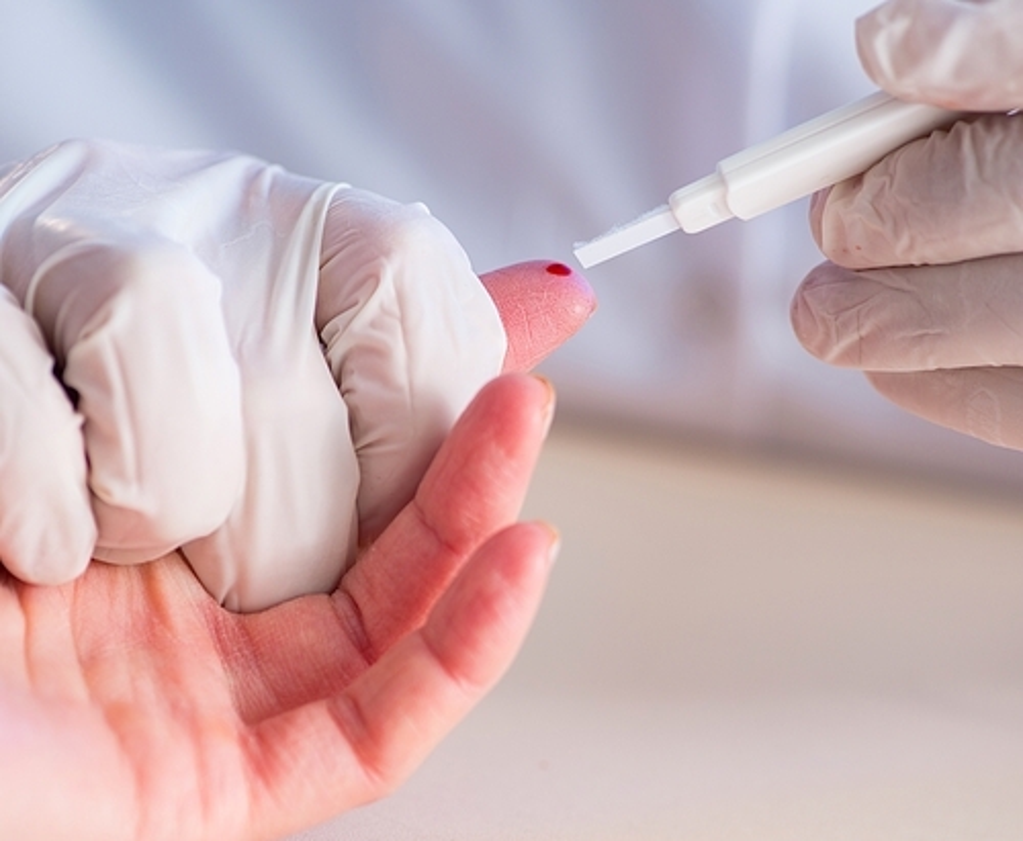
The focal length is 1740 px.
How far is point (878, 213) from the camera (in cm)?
28.7
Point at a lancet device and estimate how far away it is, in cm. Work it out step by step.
Pixel: (780, 170)
Opposite edges: (580, 256), (960, 113)
Span in pixels = √((960 − 580)² + (256 − 113)²) = 406 px
Actual span ≈ 6.3 cm
Distance = focal length × actual span / span in pixels = 1740 × 6.3 / 406 = 27.0 cm
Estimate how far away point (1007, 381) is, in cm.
31.3
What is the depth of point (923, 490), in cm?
37.8
